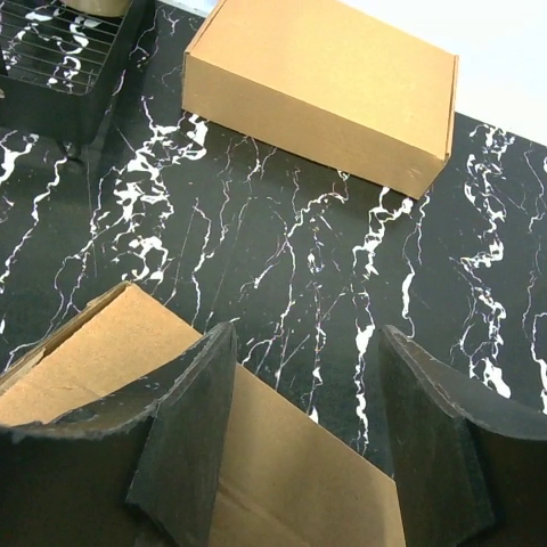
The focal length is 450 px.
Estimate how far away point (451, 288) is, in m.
0.43
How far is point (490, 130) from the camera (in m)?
0.57
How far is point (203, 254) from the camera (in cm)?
37.0
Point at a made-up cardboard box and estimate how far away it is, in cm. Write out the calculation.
Pixel: (313, 79)
Opposite edges: (198, 31), (451, 129)
Span in the image = sqrt((451 - 198)**2 + (129 - 31)**2) = 271 px
True span ~ 25.9 cm
Depth = focal length * true span / span in the image = 450 * 25.9 / 271 = 43.0 cm
